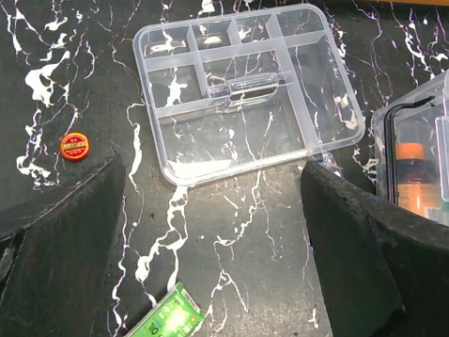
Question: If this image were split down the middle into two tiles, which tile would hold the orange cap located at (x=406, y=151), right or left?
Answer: Right.

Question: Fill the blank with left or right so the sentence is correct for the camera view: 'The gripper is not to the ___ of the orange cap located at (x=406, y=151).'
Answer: Right.

